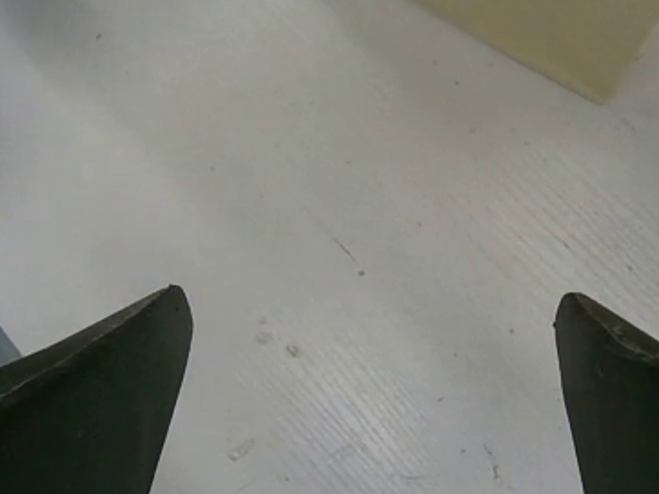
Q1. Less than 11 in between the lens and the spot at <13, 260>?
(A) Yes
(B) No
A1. B

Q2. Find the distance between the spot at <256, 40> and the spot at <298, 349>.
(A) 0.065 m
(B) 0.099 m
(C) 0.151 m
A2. C

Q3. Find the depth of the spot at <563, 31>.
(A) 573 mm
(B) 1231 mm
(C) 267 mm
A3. C

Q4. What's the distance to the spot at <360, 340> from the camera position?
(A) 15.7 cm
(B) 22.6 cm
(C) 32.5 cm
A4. C

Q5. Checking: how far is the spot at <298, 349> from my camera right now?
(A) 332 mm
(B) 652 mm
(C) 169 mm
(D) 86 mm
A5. A

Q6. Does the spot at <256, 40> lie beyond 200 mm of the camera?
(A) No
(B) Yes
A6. B

